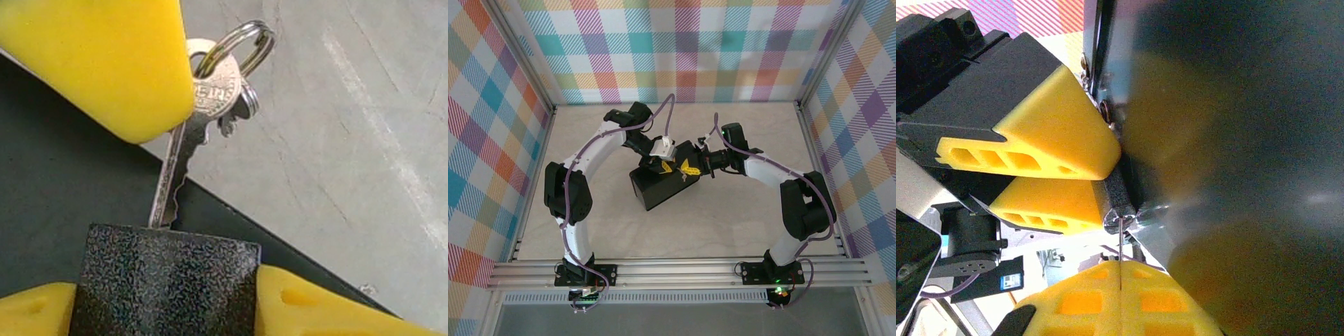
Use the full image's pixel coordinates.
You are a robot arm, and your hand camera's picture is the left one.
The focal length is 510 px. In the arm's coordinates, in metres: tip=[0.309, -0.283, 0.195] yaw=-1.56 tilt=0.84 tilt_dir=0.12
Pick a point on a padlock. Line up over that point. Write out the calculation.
Padlock: pixel (162, 313)
Going straight down, the gripper lands at: (158, 304)
Error right in the picture: about 0.002 m
Error up in the picture: about -0.001 m
Picture right, in the arm's axes = (cos(yaw), sin(yaw)) = (cos(-1.56), sin(-1.56)) = (0.011, -1.000)
Picture up, in the arm's axes = (-sin(yaw), cos(yaw)) = (1.000, 0.011)
Move = error right * picture right + error up * picture up = 0.002 * (0.011, -1.000) + (-0.001) * (1.000, 0.011) = (-0.001, -0.002) m
New position = tip + move = (0.309, -0.283) + (-0.001, -0.002) = (0.308, -0.285) m
Distance to move = sqrt((-0.001)^2 + (-0.002)^2) = 0.002 m
Lined up before moving (within 0.02 m)? 0.002 < 0.02, so yes
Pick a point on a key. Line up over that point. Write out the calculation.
Key: pixel (211, 102)
Going straight down, the gripper lands at: (158, 304)
Error right in the picture: about 0.011 m
Error up in the picture: about 0.039 m
Picture right, in the arm's axes = (cos(yaw), sin(yaw)) = (cos(-1.56), sin(-1.56)) = (0.011, -1.000)
Picture up, in the arm's axes = (-sin(yaw), cos(yaw)) = (1.000, 0.011)
Move = error right * picture right + error up * picture up = 0.011 * (0.011, -1.000) + 0.039 * (1.000, 0.011) = (0.039, -0.011) m
New position = tip + move = (0.309, -0.283) + (0.039, -0.011) = (0.348, -0.294) m
Distance to move = sqrt(0.039^2 + (-0.011)^2) = 0.041 m
Lined up before moving (within 0.02 m)? 0.041 >= 0.02, so no
